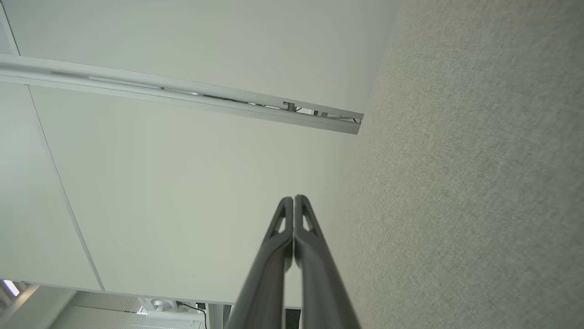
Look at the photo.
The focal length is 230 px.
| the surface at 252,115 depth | 676 millimetres. |
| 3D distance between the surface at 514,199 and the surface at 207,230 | 887 millimetres. |
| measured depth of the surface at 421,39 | 239 millimetres. |
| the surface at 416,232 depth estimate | 196 millimetres. |
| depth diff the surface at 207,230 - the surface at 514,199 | 743 millimetres. |
